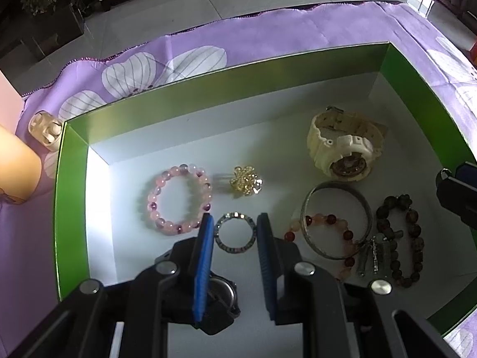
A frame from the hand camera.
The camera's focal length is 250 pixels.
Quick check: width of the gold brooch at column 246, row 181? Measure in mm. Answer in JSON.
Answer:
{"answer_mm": 26}
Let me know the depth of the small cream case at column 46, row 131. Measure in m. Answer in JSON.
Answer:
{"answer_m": 0.240}
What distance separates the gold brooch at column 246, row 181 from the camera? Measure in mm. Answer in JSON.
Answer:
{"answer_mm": 195}
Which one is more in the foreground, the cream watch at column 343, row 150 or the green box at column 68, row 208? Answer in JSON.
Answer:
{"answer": "green box"}
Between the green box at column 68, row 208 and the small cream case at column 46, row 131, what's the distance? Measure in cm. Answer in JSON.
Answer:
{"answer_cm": 16.2}
